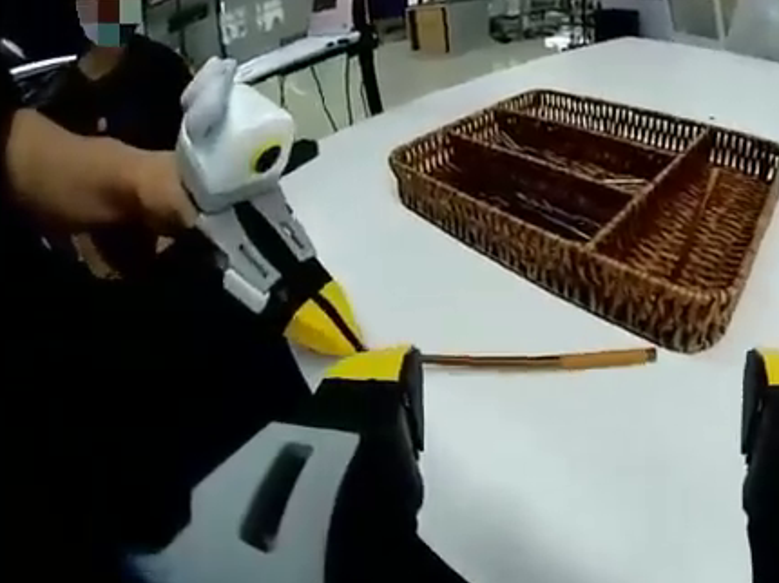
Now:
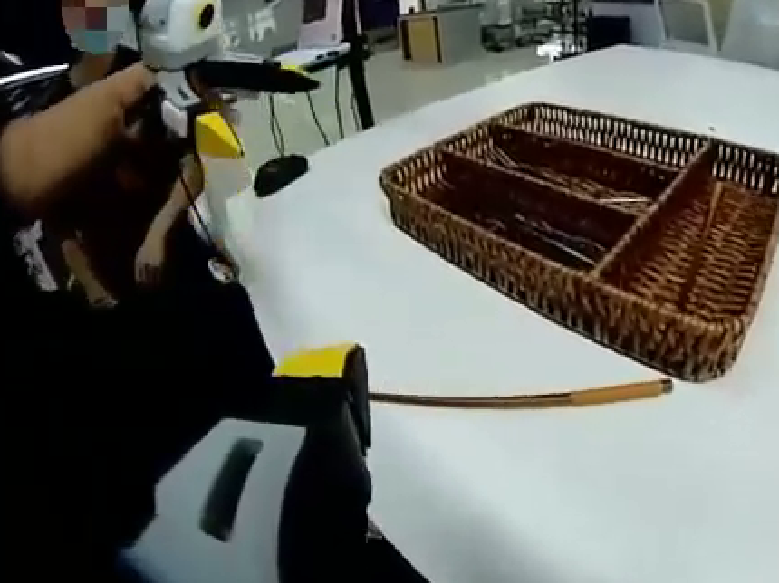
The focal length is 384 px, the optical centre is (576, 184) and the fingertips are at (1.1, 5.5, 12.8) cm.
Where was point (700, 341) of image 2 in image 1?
[688, 310]
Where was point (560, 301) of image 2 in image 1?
[558, 272]
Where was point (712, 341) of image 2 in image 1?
[699, 310]
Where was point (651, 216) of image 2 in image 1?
[646, 195]
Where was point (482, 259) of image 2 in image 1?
[485, 234]
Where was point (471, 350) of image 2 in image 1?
[471, 317]
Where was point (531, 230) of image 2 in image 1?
[533, 208]
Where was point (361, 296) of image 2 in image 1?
[369, 268]
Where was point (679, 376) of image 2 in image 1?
[667, 346]
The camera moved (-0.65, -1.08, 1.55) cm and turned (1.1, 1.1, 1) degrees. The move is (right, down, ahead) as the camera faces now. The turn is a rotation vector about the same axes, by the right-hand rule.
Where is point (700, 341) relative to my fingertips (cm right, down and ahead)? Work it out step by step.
In image 1: (688, 310)
Lens distortion: too large to triangulate
Depth by eye ≈ 19.1 cm
Right of the camera ≈ 6.8 cm
Down from the camera ≈ 8.7 cm
From the fingertips = (right, down, depth) − fingertips = (6.8, 8.7, 19.1) − (1.1, 5.5, 12.8) = (5.7, 3.2, 6.3) cm
Between the fingers? no
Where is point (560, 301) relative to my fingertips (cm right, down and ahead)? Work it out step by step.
In image 1: (558, 272)
Lens distortion: too large to triangulate
Depth by eye ≈ 24.5 cm
Right of the camera ≈ -1.0 cm
Down from the camera ≈ 7.8 cm
From the fingertips = (right, down, depth) − fingertips = (-1.0, 7.8, 24.5) − (1.1, 5.5, 12.8) = (-2.1, 2.3, 11.7) cm
Between the fingers? no
